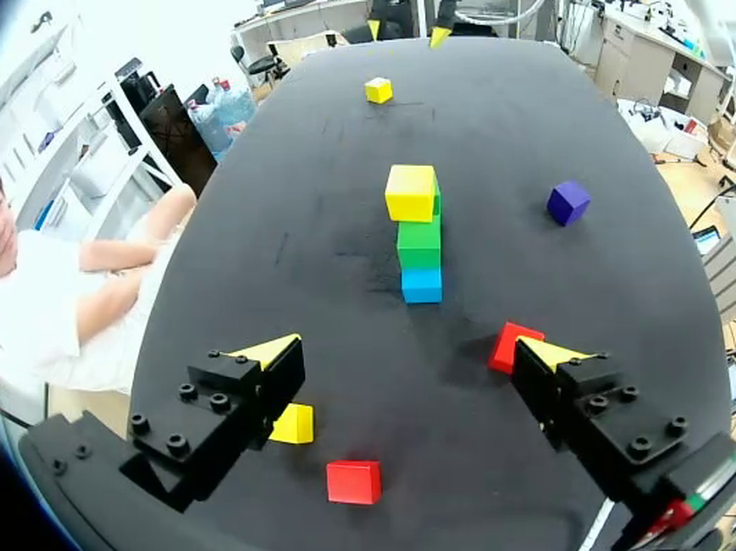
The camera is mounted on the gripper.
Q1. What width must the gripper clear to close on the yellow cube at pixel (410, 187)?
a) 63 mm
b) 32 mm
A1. b) 32 mm

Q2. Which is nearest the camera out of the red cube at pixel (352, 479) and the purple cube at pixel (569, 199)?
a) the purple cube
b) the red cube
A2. b) the red cube

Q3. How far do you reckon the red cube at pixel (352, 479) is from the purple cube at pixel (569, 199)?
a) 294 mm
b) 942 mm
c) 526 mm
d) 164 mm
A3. a) 294 mm

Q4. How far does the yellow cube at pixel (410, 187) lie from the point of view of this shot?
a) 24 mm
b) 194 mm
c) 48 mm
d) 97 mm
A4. b) 194 mm

